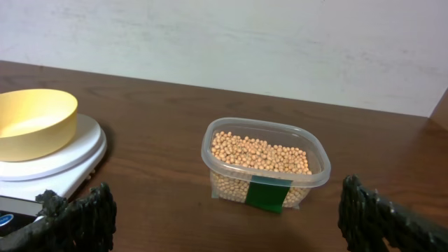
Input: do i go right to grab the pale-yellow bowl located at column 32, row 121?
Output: no
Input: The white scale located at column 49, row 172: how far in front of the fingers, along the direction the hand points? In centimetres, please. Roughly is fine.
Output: approx. 14 cm
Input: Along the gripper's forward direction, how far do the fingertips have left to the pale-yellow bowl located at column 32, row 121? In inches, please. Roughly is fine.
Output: approx. 9 in
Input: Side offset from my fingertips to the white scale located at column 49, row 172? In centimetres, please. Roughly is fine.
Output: left by 20 cm
